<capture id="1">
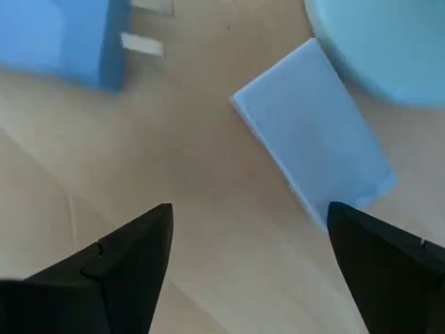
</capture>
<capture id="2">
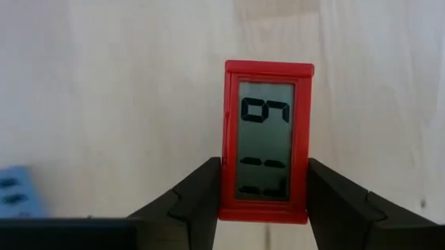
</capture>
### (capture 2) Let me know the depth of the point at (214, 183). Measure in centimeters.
8.6 cm

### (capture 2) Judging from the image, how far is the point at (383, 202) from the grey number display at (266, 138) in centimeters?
4.4 cm

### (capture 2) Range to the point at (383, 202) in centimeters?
6.5 cm

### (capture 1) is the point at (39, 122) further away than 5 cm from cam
yes

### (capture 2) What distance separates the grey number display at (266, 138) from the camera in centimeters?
9.7 cm

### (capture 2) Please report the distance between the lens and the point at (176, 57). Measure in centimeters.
14.6 cm

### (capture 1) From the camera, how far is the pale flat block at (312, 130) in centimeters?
10.5 cm

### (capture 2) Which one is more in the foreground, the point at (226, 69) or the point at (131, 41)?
the point at (226, 69)

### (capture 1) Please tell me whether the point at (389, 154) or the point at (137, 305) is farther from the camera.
the point at (389, 154)

